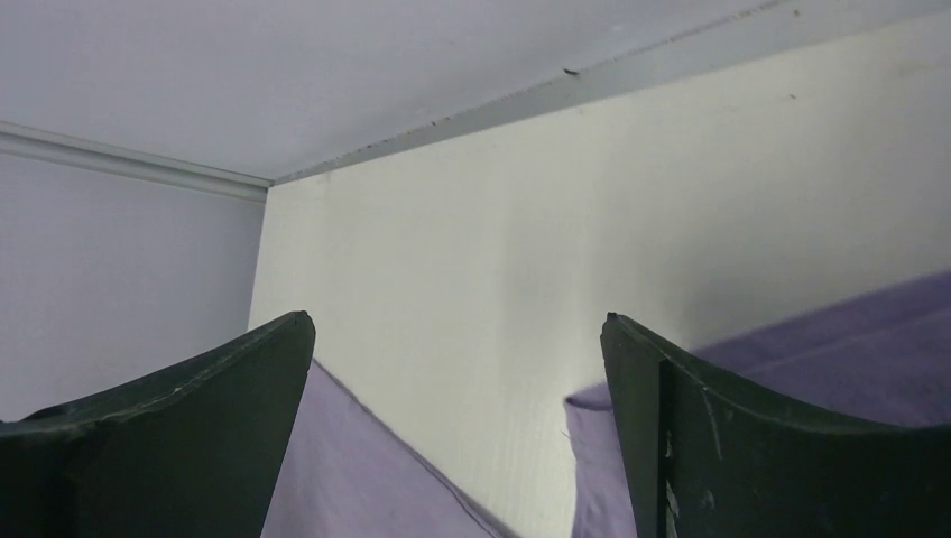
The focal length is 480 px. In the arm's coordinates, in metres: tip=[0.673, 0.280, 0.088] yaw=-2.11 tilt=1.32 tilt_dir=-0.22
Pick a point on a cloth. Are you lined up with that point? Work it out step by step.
Cloth: at (853, 358)
Going straight down, the gripper lands at: (577, 339)
Offset right in the picture ≈ 0.085 m
Offset up in the picture ≈ -0.014 m
Picture right, in the arm's axes = (cos(yaw), sin(yaw)) = (cos(-2.11), sin(-2.11)) = (-0.513, -0.858)
Picture up, in the arm's axes = (-sin(yaw), cos(yaw)) = (0.858, -0.513)
Move = offset right × picture right + offset up × picture up = 0.085 × (-0.513, -0.858) + (-0.014) × (0.858, -0.513) = (-0.056, -0.066) m
Goal = tip + move = (0.673, 0.280) + (-0.056, -0.066) = (0.617, 0.214) m
Distance to move = √((-0.056)² + (-0.066)²) = 0.087 m
Lined up (within 0.02 m)? 0.087 ≥ 0.02, so no
